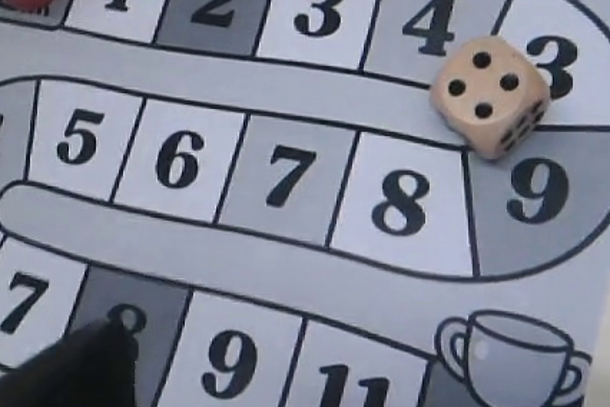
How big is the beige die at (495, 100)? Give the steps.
True size ≈ 3.6 cm
Edges: (449, 54), (527, 132)
Size in the image = √((527 − 449)² + (132 − 54)²) = 110 px
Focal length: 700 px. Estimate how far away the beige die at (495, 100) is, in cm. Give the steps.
Distance from the camera = focal length × true size ÷ size in the image = 700 × 3.6 ÷ 110 = 22.9 cm
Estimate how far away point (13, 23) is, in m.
0.32
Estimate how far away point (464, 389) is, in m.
0.23
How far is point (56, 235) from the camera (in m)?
0.28
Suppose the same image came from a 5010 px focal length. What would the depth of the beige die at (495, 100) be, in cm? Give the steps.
Distance from the camera = focal length × true size ÷ size in the image = 5010 × 3.6 ÷ 110 = 164.0 cm
